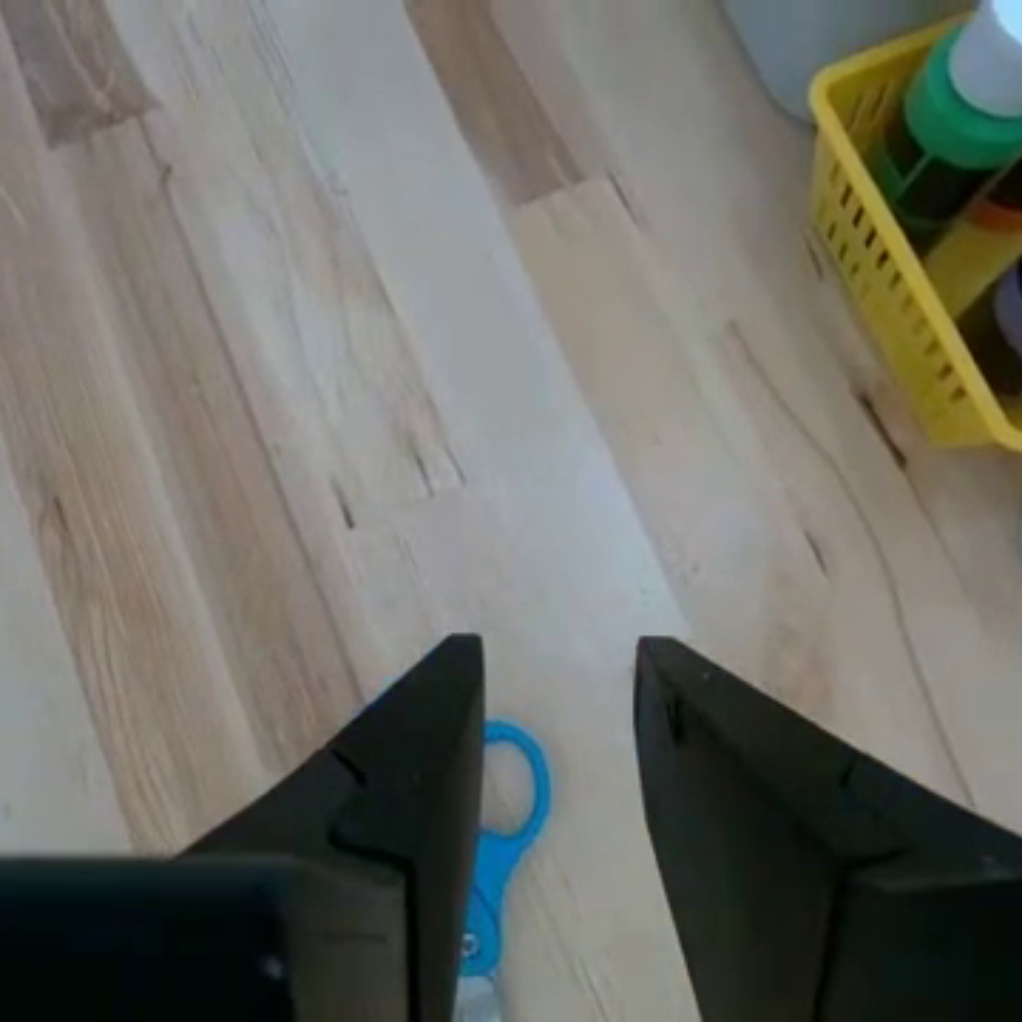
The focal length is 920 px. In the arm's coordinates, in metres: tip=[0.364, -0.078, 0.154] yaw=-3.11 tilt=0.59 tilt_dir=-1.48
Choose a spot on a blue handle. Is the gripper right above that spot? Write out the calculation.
Blue handle: pixel (503, 782)
Going straight down, the gripper lands at: (538, 706)
Offset right in the image ≈ -0.011 m
Offset up in the image ≈ -0.022 m
Image right, in the arm's axes = (cos(yaw), sin(yaw)) = (cos(-3.11), sin(-3.11)) = (-1.000, -0.032)
Image up, in the arm's axes = (-sin(yaw), cos(yaw)) = (0.032, -1.000)
Move = offset right × image right + offset up × image up = -0.011 × (-1.000, -0.032) + (-0.022) × (0.032, -1.000) = (0.010, 0.022) m
Goal = tip + move = (0.364, -0.078) + (0.010, 0.022) = (0.374, -0.056) m
Length of the move = √(0.010² + 0.022²) = 0.024 m
Lined up (within 0.02 m)? 0.024 ≥ 0.02, so no
